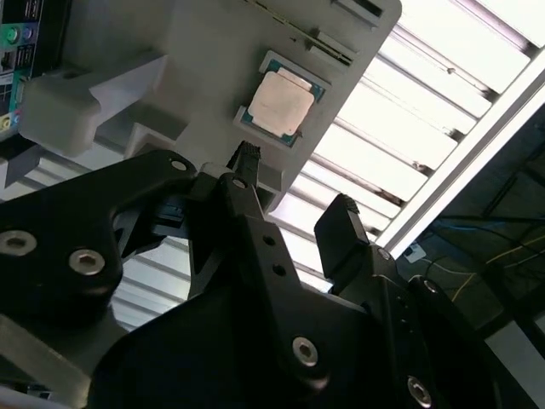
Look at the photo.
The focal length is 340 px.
- the surface at (185,267) depth from viewpoint (mm): 384
- the surface at (195,14) depth from viewpoint (mm): 248
- depth to the surface at (54,201) (mm): 74
- closest between the surface at (111,246) and the surface at (80,106): surface at (111,246)
- the surface at (526,220) depth from viewpoint (mm): 1122
- the surface at (240,176) z distance from camera (mm): 119
- Distance (the surface at (526,220), the surface at (111,246)) (mm): 1380
